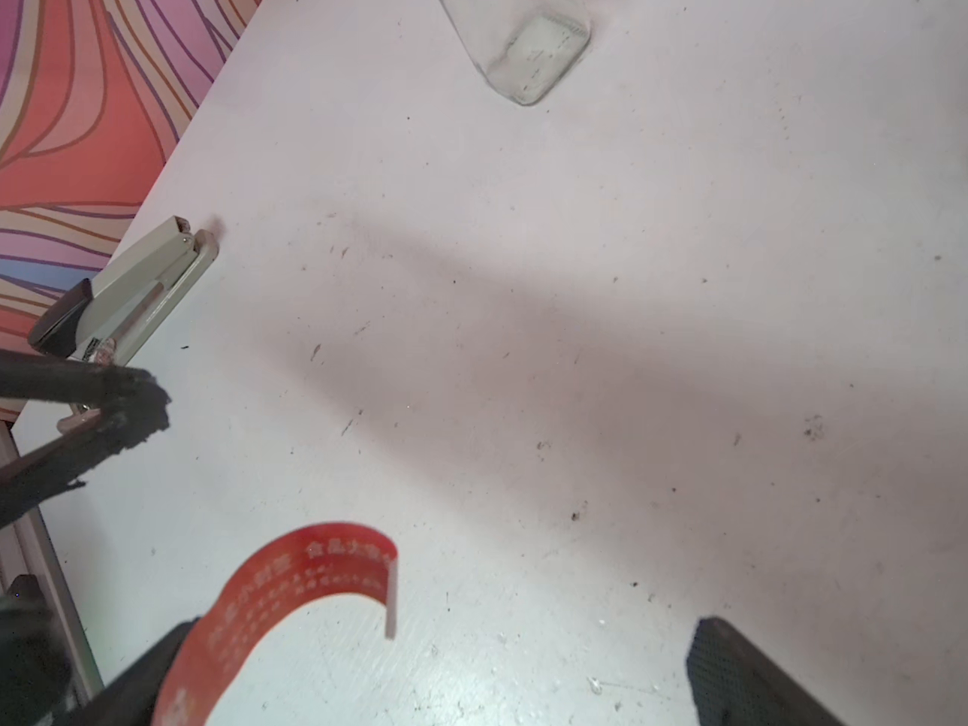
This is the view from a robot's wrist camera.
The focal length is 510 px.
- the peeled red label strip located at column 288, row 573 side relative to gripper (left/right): left
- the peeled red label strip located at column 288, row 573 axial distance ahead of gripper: 1.7 cm
